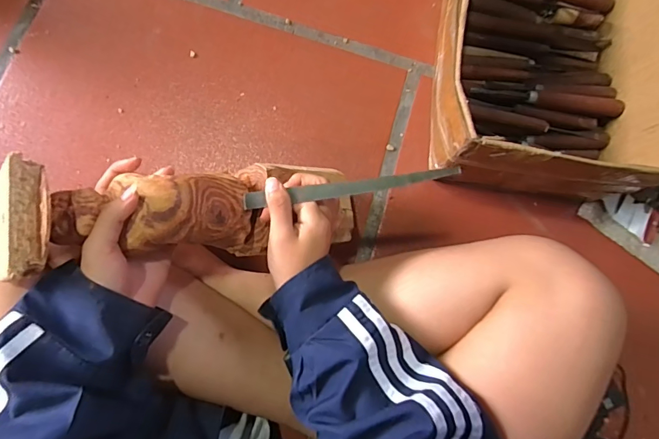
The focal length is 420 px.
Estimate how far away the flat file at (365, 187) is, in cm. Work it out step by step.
Edge pixels: (243, 202), (458, 175)
Actual size ≈ 19.5 cm
Apparent size = sqrt((458 - 243)^2 + (202 - 175)^2) = 217 px
Distance from the camera = focal length * actual size / apparent size = 420 * 19.5 / 217 = 37.7 cm
